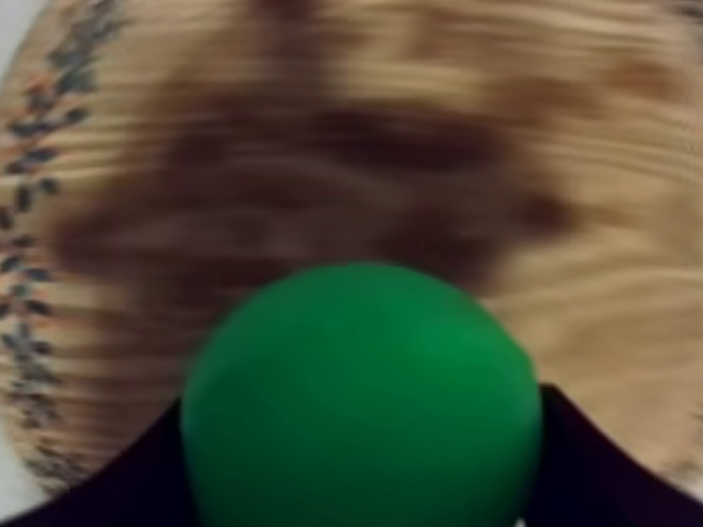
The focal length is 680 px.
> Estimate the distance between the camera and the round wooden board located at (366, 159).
21 cm
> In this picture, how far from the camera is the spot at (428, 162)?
21 cm
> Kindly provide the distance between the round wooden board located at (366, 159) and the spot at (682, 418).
16 cm
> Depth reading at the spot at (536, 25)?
20 cm
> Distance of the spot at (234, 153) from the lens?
20 cm
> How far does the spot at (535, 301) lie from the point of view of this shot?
23 cm
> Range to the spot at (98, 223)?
20 cm
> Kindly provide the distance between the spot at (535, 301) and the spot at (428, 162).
6 cm
